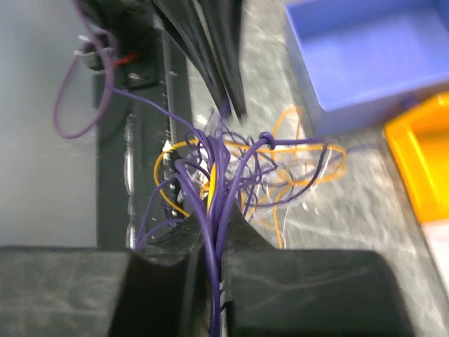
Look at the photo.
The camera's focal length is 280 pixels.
(1) If the gripper moves 3 inches forward, will its fingertips overshoot the yellow bin at (428, 131)? Write 1 for yes and 0 for no.
Solution: 0
(2) Which way does the blue bin at (365, 56) have to go in the picture to reach the yellow bin at (428, 131)? Up or down?
Solution: down
(3) Is your hand currently to the left of the yellow bin at (428, 131)? Write 1 for yes and 0 for no.
Solution: 1
(4) Say left or right: where is the blue bin at (365, 56) relative to the gripper in the picture?
Solution: right
